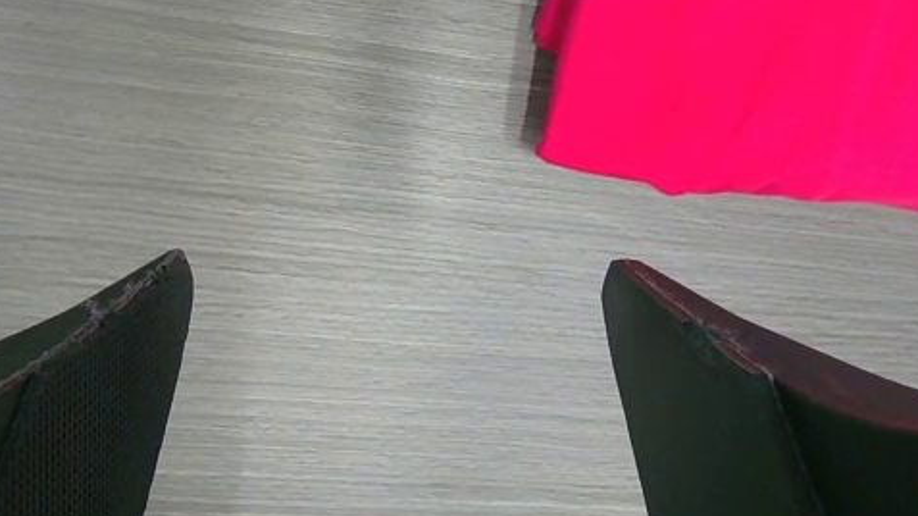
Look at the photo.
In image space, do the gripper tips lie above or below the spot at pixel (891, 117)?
Below.
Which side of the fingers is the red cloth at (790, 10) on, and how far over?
Right by 16.3 centimetres.
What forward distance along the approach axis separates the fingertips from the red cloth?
Approximately 17.9 centimetres.
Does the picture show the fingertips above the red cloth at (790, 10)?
No.
